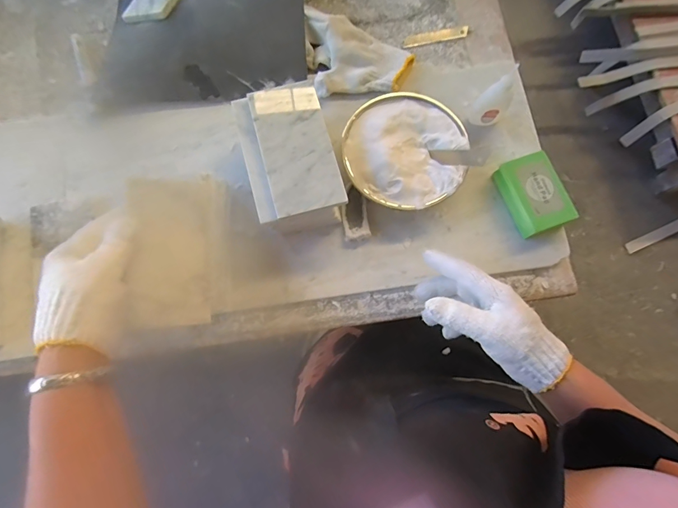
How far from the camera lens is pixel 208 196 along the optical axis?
423mm

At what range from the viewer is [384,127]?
0.46 meters

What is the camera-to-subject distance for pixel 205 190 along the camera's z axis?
42.1 centimetres

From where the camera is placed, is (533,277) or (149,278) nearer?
(149,278)

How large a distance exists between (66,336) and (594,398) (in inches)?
17.24

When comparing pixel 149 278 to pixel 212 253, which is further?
pixel 212 253

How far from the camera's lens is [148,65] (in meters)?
0.50

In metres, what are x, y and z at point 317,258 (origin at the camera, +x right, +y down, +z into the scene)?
(-0.026, 0.005, 0.475)

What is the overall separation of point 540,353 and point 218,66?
49.5cm

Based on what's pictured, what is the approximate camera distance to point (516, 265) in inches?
18.79

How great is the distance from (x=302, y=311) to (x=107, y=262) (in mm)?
211

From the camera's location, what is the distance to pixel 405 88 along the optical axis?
1.667 ft

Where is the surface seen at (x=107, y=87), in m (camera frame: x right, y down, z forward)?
(-0.297, -0.213, 0.497)

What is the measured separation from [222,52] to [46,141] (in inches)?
10.10

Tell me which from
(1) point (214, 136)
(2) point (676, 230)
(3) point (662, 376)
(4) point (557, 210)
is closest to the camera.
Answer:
(4) point (557, 210)

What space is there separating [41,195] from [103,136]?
10.2cm

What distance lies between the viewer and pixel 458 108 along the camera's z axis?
515mm

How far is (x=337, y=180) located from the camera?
40.9cm

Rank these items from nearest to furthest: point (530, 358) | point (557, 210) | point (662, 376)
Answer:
point (530, 358) < point (557, 210) < point (662, 376)

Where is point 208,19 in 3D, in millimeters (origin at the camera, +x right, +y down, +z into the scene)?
(-169, -303, 500)

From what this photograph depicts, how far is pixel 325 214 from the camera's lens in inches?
18.62

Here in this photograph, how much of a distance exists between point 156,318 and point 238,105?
0.24 meters
